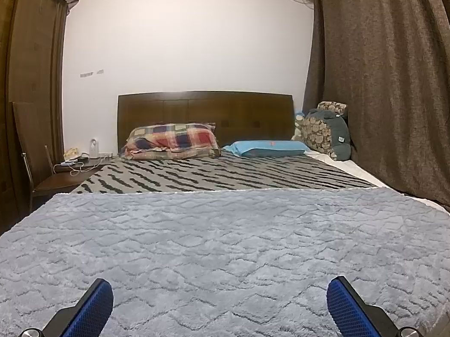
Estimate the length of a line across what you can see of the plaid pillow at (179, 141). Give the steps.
True span: about 62.9 cm
Opposite edges: (125, 143), (217, 140)
Span in pixels = sqrt((217 - 125)^2 + (143 - 140)^2) = 92 px
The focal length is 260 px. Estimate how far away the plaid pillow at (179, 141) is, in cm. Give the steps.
Distance = focal length * true span / span in pixels = 260 * 62.9 / 92 = 177.8 cm
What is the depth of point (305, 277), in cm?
45.0
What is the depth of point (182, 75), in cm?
196.4
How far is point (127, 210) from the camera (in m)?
0.764
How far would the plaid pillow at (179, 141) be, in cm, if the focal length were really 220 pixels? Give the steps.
Distance = focal length * true span / span in pixels = 220 * 62.9 / 92 = 150.4 cm
